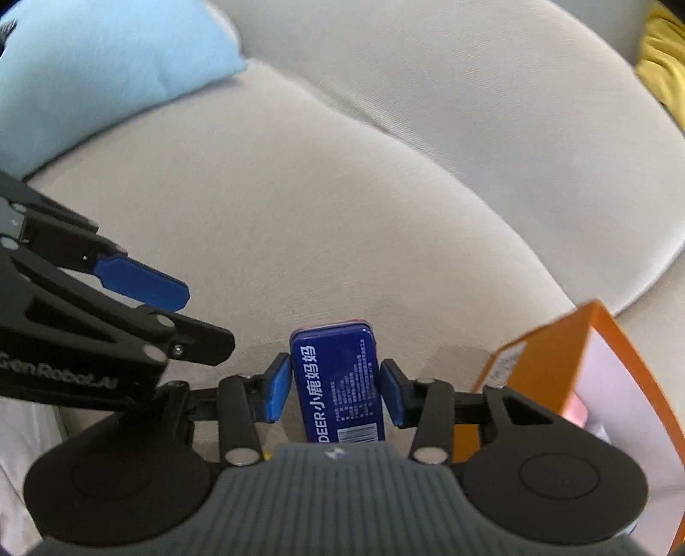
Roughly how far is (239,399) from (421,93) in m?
0.47

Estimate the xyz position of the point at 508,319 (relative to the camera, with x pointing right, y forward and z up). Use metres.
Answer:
(0.188, 0.301, -0.036)

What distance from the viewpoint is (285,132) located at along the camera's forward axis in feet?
1.23

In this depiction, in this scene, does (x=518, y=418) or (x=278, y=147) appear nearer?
(x=518, y=418)

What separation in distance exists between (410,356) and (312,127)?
1.043 ft

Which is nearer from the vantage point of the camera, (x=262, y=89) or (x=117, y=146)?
(x=117, y=146)

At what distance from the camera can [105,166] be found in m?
0.30

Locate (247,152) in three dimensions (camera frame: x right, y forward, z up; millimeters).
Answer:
(-100, 344, 158)

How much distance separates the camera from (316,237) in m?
0.30

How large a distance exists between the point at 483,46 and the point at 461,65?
0.05m

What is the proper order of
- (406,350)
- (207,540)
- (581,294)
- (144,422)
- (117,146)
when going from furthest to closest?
(581,294) > (117,146) > (406,350) > (144,422) > (207,540)

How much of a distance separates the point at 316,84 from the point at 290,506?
570 mm

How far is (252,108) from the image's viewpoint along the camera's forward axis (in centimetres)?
39.3

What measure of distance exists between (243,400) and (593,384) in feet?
1.00

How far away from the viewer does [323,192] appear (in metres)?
0.33

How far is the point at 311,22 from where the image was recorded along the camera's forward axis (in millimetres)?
402

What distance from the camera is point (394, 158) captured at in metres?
0.39

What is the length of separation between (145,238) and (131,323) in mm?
232

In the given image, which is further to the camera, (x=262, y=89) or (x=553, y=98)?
(x=262, y=89)

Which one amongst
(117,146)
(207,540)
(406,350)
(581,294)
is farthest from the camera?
(581,294)

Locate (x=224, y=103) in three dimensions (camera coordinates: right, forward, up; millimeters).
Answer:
(-157, 392, 268)

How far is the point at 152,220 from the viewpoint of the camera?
0.28 m

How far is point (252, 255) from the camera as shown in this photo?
280 millimetres
